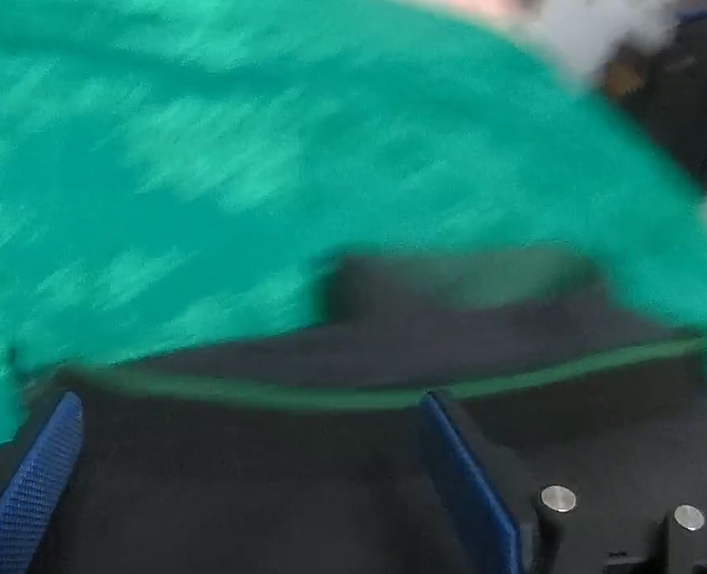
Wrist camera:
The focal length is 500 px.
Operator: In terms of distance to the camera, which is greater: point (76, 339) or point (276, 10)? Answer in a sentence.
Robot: In this photo, of point (76, 339) and point (276, 10), the more distant one is point (276, 10).
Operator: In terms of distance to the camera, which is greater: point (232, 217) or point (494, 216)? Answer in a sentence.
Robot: In this photo, of point (232, 217) and point (494, 216), the more distant one is point (494, 216).
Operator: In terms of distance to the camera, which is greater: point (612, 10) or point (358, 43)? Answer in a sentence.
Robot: In this photo, of point (612, 10) and point (358, 43), the more distant one is point (612, 10).
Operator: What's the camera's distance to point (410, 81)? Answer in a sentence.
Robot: In this image, the depth of point (410, 81) is roughly 56.4 centimetres.
